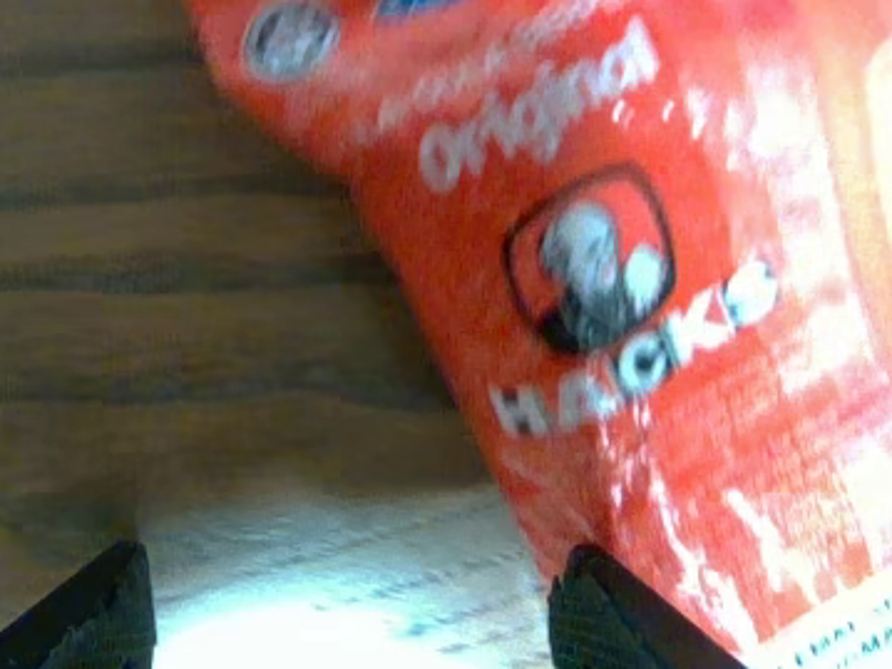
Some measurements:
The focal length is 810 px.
how far till the fingertips are even with the packet -> 2.4 centimeters more.
I need to point straight at the packet. How much left/right, how much up/down? -> 4.3 centimeters right and 5.2 centimeters up to line up with the packet.
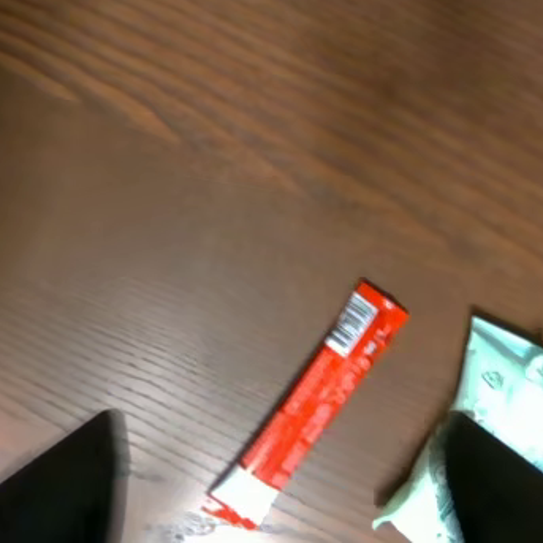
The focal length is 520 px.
how far till the fingertips are even with the red snack bag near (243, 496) -> 12.9 centimeters more.
I need to point straight at the red snack bag. How much left/right, how much up/down? -> 1.8 centimeters left and 17.4 centimeters down to line up with the red snack bag.
